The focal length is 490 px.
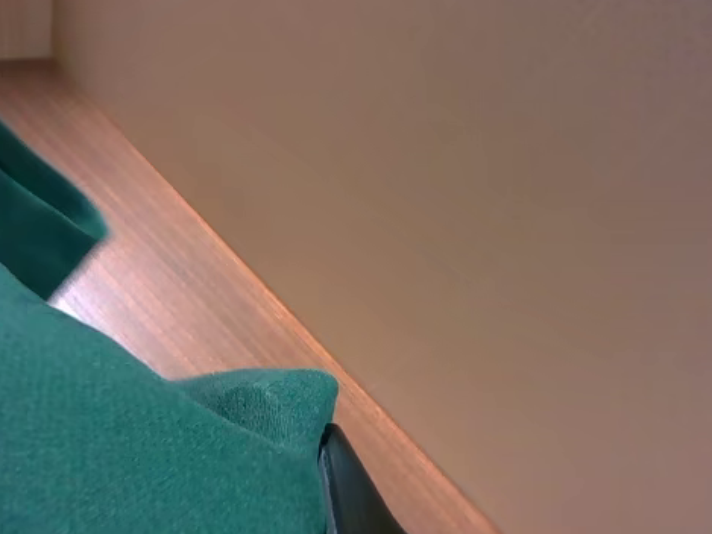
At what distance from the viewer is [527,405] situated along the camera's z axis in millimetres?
519

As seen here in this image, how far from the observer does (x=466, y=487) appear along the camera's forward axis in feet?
2.021

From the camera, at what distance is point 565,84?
15.29 inches

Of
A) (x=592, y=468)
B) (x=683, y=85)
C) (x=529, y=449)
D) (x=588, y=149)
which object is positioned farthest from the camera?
(x=529, y=449)

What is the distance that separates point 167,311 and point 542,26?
50.4cm

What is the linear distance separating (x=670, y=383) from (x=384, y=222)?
29.3cm

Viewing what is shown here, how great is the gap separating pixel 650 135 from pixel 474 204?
148 millimetres

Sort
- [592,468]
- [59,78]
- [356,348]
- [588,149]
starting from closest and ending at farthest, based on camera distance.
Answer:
[588,149], [592,468], [356,348], [59,78]

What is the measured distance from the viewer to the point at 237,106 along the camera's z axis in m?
0.613

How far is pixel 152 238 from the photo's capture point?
0.676 meters

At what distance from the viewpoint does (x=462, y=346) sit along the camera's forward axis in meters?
0.541

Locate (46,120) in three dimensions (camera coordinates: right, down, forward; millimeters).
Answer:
(-495, -234, 741)

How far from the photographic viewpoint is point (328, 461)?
0.241 ft

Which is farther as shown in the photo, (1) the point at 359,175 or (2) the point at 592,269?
(1) the point at 359,175

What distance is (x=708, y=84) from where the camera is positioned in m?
0.340

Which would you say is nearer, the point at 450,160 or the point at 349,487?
the point at 349,487

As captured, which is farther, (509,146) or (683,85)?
(509,146)

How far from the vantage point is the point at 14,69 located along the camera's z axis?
0.790 meters

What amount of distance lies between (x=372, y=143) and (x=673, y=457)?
0.396 meters

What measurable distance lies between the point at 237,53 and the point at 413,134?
10.05 inches

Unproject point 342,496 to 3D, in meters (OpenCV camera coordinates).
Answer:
(-0.002, 0.030, 0.064)

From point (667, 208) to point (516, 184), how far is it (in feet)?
0.366

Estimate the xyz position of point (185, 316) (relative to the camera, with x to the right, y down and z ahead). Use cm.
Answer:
(-21.9, 6.3, 61.6)
